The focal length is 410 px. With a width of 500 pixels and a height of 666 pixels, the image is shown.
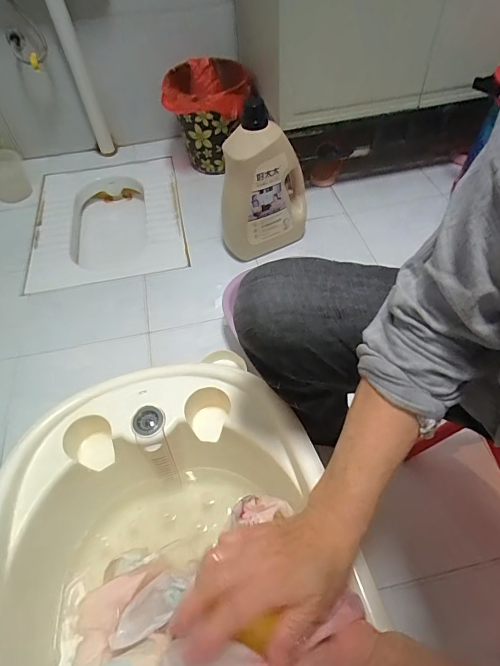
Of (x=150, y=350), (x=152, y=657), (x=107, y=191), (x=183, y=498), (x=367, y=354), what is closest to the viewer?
(x=367, y=354)

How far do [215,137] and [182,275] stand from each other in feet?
1.452

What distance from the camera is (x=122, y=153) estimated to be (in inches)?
54.91

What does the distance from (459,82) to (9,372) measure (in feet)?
4.179

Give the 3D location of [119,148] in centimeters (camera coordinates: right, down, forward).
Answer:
(-44.0, -62.4, 138.9)

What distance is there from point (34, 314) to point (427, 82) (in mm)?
1123

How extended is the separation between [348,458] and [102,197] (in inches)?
52.14

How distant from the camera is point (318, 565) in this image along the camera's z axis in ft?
1.013

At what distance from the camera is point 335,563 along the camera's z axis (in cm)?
31.2

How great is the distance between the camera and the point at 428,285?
326 millimetres

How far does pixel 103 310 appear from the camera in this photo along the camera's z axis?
105.0cm

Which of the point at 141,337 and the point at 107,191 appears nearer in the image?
the point at 141,337

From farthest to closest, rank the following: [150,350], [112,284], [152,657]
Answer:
[112,284], [150,350], [152,657]

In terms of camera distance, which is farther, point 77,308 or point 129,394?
point 77,308

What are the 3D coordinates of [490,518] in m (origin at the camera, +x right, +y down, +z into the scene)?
(0.399, 0.308, 0.683)

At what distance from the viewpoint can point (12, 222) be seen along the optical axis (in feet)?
3.963

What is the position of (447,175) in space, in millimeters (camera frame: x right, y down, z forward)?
(596, -475, 1244)

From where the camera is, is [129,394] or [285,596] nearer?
[285,596]

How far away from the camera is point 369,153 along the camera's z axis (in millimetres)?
1163

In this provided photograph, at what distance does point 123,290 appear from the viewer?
1.065m

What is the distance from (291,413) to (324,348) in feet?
0.607

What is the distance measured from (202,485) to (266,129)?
2.346 feet

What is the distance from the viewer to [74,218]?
52.33 inches
